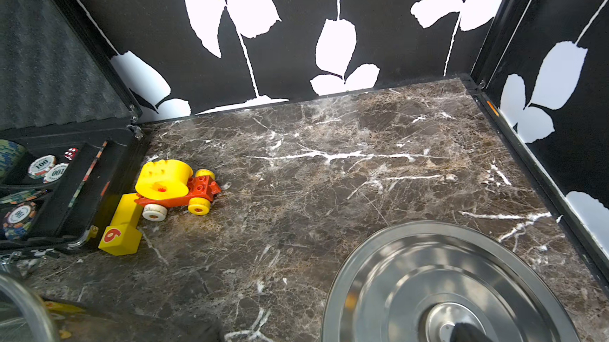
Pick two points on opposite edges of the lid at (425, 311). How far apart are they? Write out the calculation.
True size ≈ 26.2 cm
Edge pixels: (325, 311), (564, 311)
Size in pixels = 564 - 325 = 239 px
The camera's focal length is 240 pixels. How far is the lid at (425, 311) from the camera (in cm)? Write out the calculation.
Distance = focal length · true size / size in pixels = 240 · 26.2 / 239 = 26.3 cm
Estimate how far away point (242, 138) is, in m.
0.42
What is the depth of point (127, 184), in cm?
37.2
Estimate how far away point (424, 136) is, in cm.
40.1
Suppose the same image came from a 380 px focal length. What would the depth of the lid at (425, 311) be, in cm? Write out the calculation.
Distance = focal length · true size / size in pixels = 380 · 26.2 / 239 = 41.7 cm
